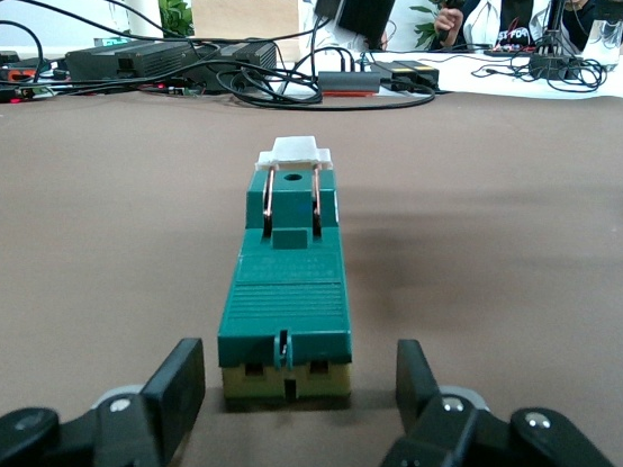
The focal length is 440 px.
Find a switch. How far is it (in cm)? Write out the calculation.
Location: (287, 301)
Edge pixels: (234, 273), (344, 267)
Span in the image = √((344 - 234)² + (273 - 267)²) = 110 px
Real span ≈ 4.2 cm
Distance = focal length × real span / span in the image = 440 × 4.2 / 110 = 16.8 cm
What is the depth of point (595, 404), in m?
0.15
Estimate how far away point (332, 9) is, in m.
0.30
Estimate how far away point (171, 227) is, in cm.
26.5
